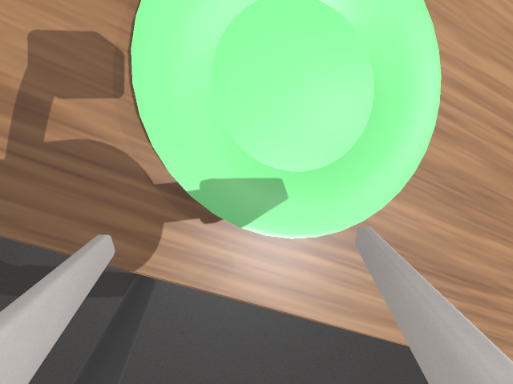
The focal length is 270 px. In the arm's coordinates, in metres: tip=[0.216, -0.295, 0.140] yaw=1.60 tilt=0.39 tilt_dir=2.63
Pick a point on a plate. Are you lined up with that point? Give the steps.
Plate: at (288, 105)
Where the gripper would land: (222, 217)
Gap right in the image ~ 0.046 m
Gap up in the image ~ 0.073 m
Image right, in the arm's axes = (cos(yaw), sin(yaw)) = (cos(1.60), sin(1.60)) = (-0.029, 1.000)
Image up, in the arm's axes = (-sin(yaw), cos(yaw)) = (-1.000, -0.029)
Move = gap right * image right + gap up * image up = 0.046 * (-0.029, 1.000) + 0.073 * (-1.000, -0.029) = (-0.074, 0.044) m
Target = tip + move = (0.216, -0.295) + (-0.074, 0.044) = (0.142, -0.251) m
Distance to move = sqrt((-0.074)**2 + 0.044**2) = 0.086 m
Lined up (within 0.02 m)? 0.086 >= 0.02, so no
